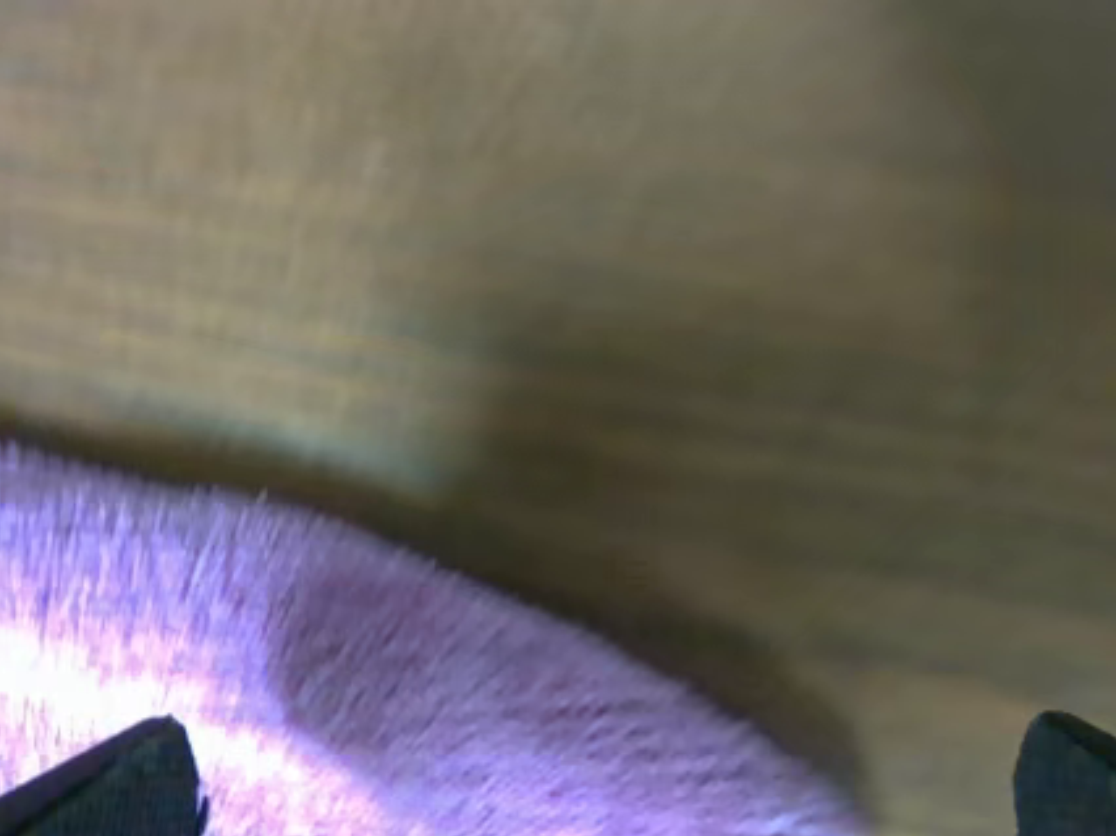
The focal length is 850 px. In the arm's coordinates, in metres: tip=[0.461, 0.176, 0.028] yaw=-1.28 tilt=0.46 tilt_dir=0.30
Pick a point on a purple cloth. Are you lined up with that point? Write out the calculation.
Purple cloth: pixel (478, 784)
Spot straight below the gripper: (595, 698)
Gap right in the picture: about -0.019 m
Gap up in the picture: about -0.013 m
Picture right, in the arm's axes = (cos(yaw), sin(yaw)) = (cos(-1.28), sin(-1.28)) = (0.287, -0.958)
Picture up, in the arm's axes = (-sin(yaw), cos(yaw)) = (0.958, 0.287)
Move = gap right * picture right + gap up * picture up = -0.019 * (0.287, -0.958) + (-0.013) * (0.958, 0.287) = (-0.018, 0.014) m
Goal = tip + move = (0.461, 0.176) + (-0.018, 0.014) = (0.443, 0.190) m
Distance to move = sqrt((-0.018)^2 + 0.014^2) = 0.023 m
Lined up (within 0.02 m)? 0.023 >= 0.02, so no
